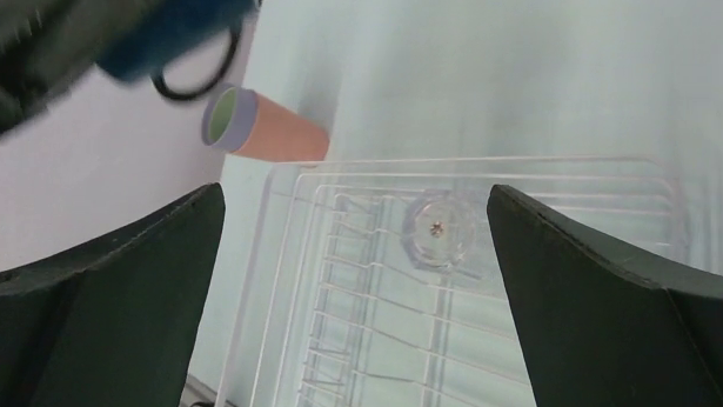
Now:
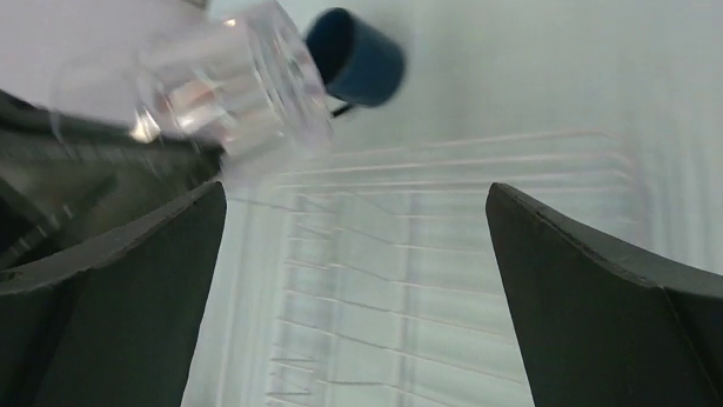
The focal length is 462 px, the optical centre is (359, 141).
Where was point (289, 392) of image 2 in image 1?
[322, 380]
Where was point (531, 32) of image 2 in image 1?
[581, 55]
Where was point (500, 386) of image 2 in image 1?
[528, 393]
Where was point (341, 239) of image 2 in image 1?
[381, 240]
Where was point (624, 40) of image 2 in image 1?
[674, 69]
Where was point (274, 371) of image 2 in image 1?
[307, 360]
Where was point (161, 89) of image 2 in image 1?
moved
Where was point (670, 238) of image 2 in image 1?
[708, 265]
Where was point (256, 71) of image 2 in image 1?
moved
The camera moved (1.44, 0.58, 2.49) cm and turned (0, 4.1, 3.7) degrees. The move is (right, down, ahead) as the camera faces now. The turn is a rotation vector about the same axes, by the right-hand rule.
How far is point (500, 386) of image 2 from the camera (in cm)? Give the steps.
In image 1: (528, 393)
Lens distortion: small
Corrected for the turn = (528, 393) rotated by (0, -4.1, -3.7) degrees = (507, 377)
Shift in y = 377 − 386 = -9 px, too small to triangulate
Estimated depth ≈ 35.5 cm
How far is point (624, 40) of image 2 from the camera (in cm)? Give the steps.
In image 1: (674, 69)
Lens distortion: small
Corrected for the turn = (674, 69) rotated by (0, -4.1, -3.7) degrees = (623, 54)
Shift in y = 54 − 40 = 14 px
Pixels from centre = 54 − 141 = -87 px
Depth = (focal length × move down − pixels from centre × move ahead) ÷ shift = (462 × 0.58 − (-87) × 2.49) ÷ 14 = (267.96 − (-216.63)) ÷ 14 = 484.59 ÷ 14 = 34.6 cm
